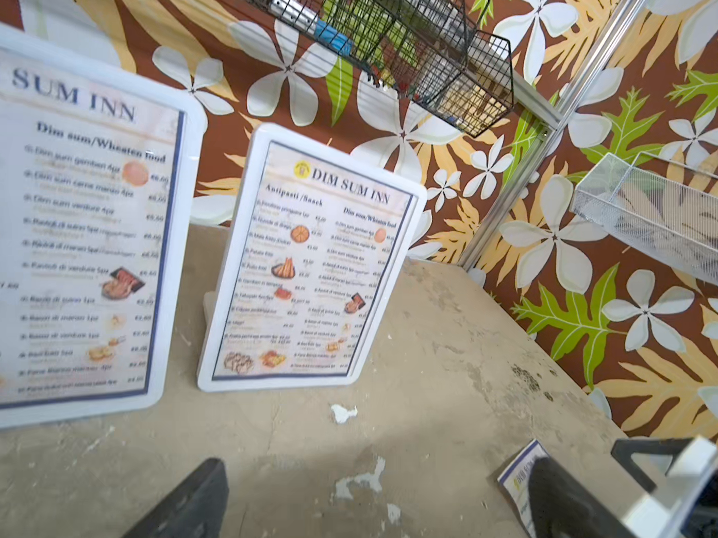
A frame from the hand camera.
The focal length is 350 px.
What's the range from the camera to the point at column 310, row 252? Measure in centimetres. Roughly is fine.
31 cm
What's the range from the camera to the point at column 237, row 163? Measure in centimetres. Roughly is fine.
54 cm
What's the range from the camera to the point at column 548, row 460? Measure in centimetres. Roughly is fine.
9 cm
What's the range from the camera to the point at column 96, row 497? Measure in centimetres. Roughly is fine.
23 cm
What's the range from the camera to the point at column 695, row 43? Measure in centimetres. Roughly is fine.
61 cm
What's the range from the camera to the point at column 636, row 118? Measure in centimetres. Roughly is fine.
67 cm
Depth of the point at column 628, row 84 from the viewer? Measure in centimetres. Roughly is fine.
69 cm
How far does the point at column 636, row 118 sit from the point at column 310, row 252? Measure in centimetres. Roughly is fine.
76 cm
